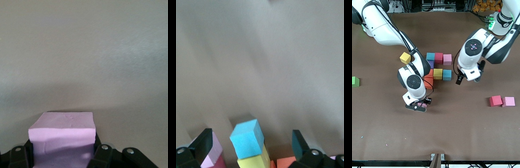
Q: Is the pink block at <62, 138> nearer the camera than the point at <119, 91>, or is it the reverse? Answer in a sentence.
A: Depth-wise, of the pink block at <62, 138> and the point at <119, 91>, the nearer is the pink block at <62, 138>.
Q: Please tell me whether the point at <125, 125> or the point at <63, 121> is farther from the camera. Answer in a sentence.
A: Of the pair the point at <125, 125> and the point at <63, 121>, the one farther out is the point at <125, 125>.
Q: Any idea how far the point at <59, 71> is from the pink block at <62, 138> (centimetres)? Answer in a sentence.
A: The distance of the point at <59, 71> from the pink block at <62, 138> is about 9 cm.
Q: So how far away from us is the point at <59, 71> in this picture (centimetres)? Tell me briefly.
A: The point at <59, 71> is at a depth of 18 cm.
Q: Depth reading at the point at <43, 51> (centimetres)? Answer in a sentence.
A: The distance between the lens and the point at <43, 51> is 17 cm.
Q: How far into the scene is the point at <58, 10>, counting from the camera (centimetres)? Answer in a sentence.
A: The point at <58, 10> appears at a camera distance of 17 cm.
